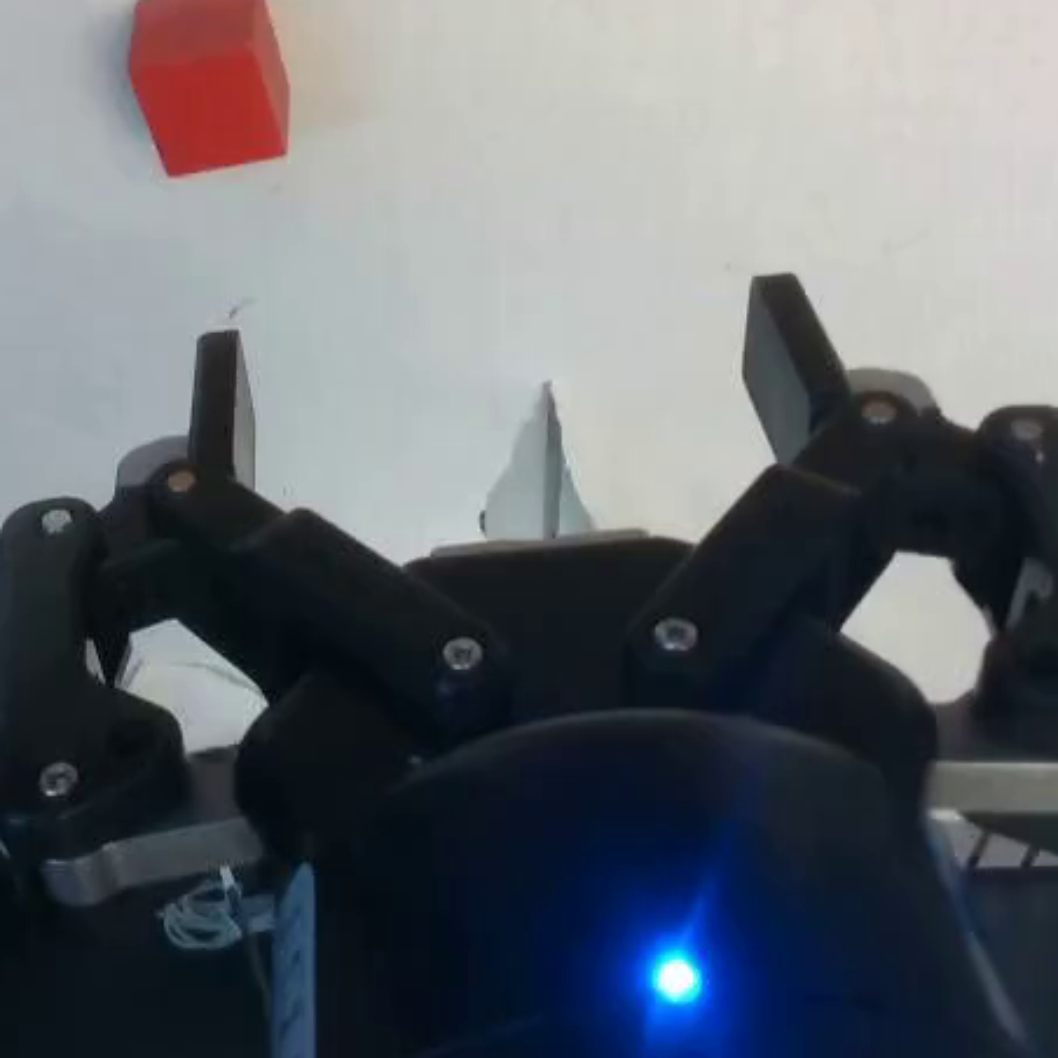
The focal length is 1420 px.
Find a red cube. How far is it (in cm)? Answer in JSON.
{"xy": [207, 57], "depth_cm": 51.4}
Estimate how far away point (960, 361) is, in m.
0.69
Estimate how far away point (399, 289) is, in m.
0.66
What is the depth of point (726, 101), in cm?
58.3
